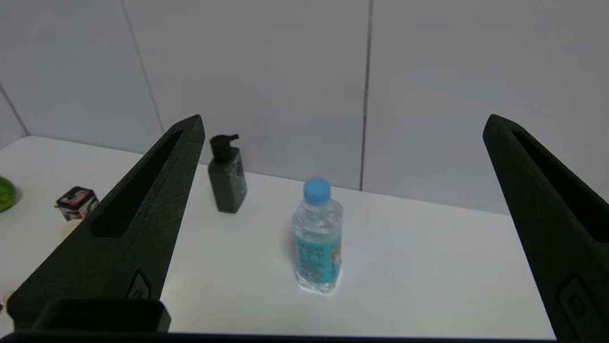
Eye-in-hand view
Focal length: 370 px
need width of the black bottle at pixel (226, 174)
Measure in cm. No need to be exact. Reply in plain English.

The width across the black bottle at pixel (226, 174) works out to 6 cm.

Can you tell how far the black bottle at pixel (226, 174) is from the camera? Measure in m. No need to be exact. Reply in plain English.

The estimated depth of the black bottle at pixel (226, 174) from the camera is 0.60 m.

